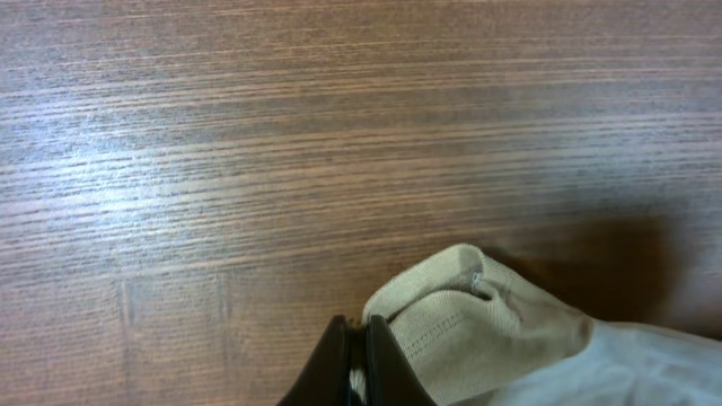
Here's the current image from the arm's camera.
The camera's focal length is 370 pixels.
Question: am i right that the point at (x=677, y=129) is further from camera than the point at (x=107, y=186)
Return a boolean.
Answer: true

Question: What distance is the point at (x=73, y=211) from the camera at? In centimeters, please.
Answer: around 13.2 cm

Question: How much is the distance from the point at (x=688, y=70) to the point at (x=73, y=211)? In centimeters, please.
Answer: around 25.1 cm

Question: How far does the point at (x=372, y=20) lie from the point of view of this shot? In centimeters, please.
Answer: around 13.9 cm

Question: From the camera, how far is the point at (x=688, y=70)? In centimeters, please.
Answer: around 15.3 cm

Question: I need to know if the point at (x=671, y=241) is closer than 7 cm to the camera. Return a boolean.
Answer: false

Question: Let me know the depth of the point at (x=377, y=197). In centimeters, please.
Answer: around 14.2 cm

